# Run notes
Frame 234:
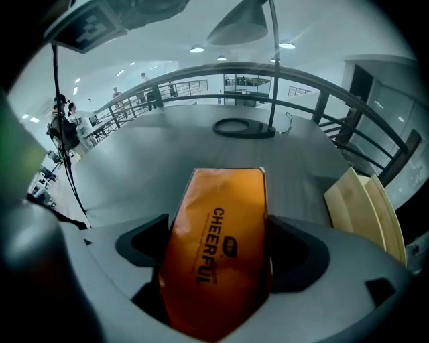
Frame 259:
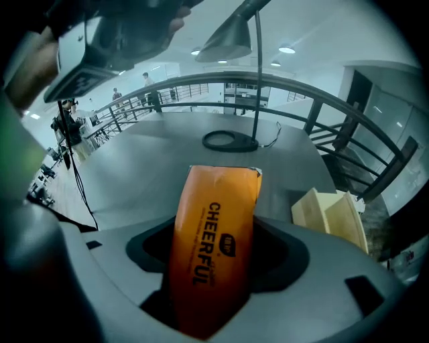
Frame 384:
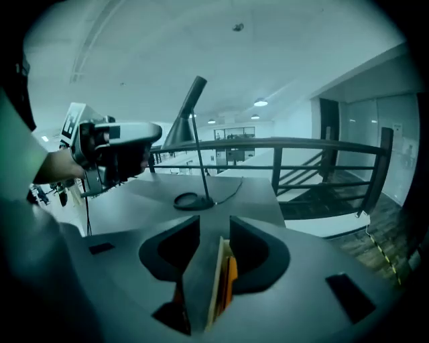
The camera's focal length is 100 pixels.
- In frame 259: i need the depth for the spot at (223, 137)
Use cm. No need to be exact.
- 39 centimetres
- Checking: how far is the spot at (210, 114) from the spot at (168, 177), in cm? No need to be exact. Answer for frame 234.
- 37 centimetres
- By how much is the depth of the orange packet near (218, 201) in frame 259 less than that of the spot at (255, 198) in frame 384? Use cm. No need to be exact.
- 36 centimetres
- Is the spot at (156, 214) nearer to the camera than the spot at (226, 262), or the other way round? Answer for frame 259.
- the spot at (226, 262)
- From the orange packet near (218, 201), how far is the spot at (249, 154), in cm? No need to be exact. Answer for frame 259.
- 25 centimetres
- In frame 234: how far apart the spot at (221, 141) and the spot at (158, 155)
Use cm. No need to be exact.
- 18 centimetres
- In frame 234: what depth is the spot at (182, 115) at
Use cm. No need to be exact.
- 47 centimetres
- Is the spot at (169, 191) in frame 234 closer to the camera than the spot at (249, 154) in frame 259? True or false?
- true
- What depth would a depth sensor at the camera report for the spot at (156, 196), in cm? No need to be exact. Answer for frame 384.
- 55 centimetres
